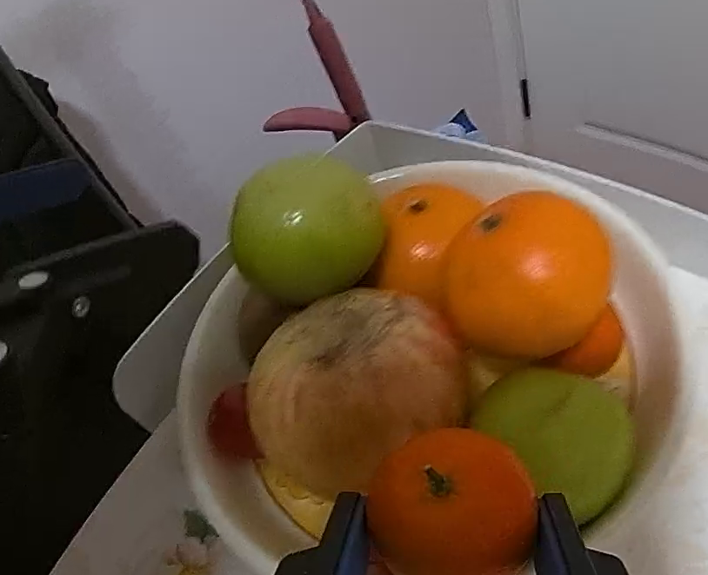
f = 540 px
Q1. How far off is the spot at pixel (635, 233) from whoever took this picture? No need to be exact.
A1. 19cm

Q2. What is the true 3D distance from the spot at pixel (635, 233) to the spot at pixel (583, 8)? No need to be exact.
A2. 99cm

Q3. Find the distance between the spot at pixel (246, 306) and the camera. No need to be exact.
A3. 23cm

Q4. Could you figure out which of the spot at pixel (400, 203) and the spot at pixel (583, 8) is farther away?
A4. the spot at pixel (583, 8)

